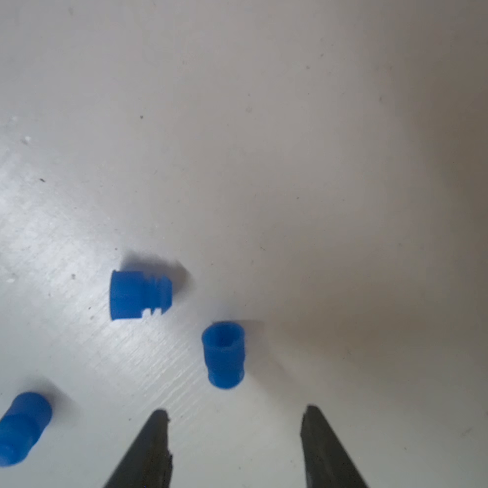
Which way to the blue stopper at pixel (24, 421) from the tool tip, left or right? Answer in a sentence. To center on the blue stopper at pixel (24, 421), the arm must translate left.
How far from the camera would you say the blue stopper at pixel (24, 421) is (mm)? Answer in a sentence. From where the picture was taken, the blue stopper at pixel (24, 421) is about 121 mm away.
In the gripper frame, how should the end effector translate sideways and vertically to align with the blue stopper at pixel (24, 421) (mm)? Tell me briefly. Go 75 mm left and 21 mm down.
